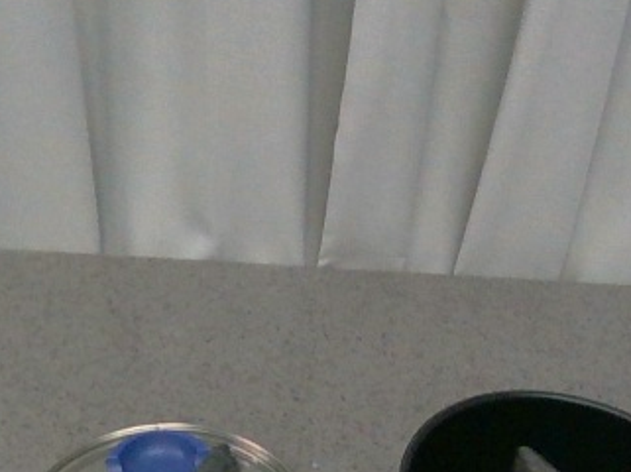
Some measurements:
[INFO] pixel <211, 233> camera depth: 70cm
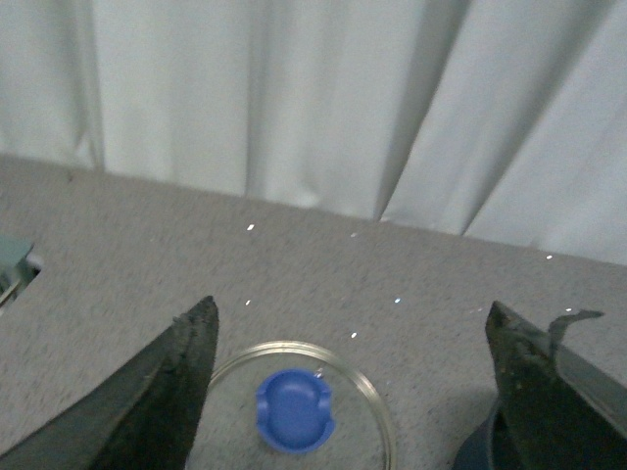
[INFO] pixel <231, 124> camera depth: 49cm
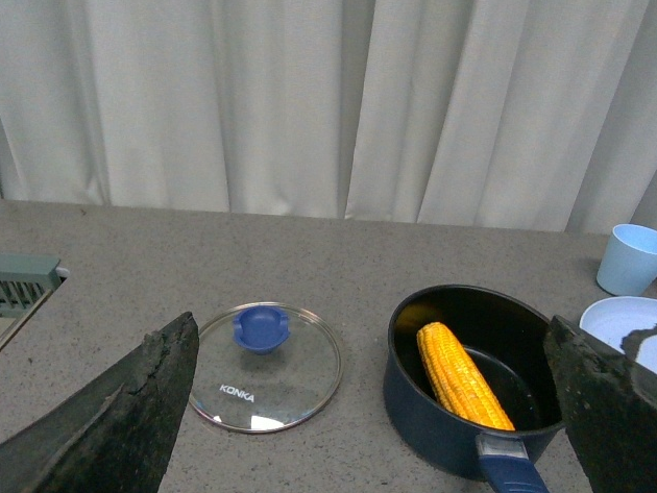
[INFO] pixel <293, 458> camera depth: 36cm
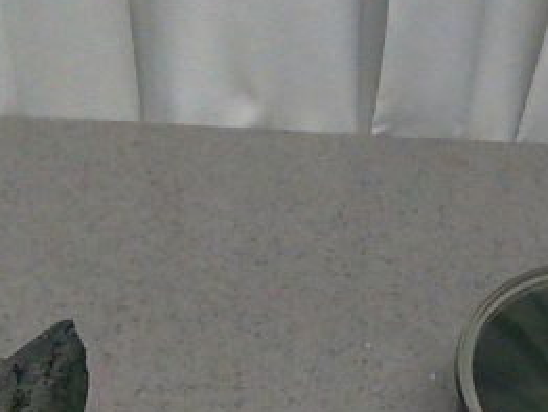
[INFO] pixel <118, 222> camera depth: 60cm
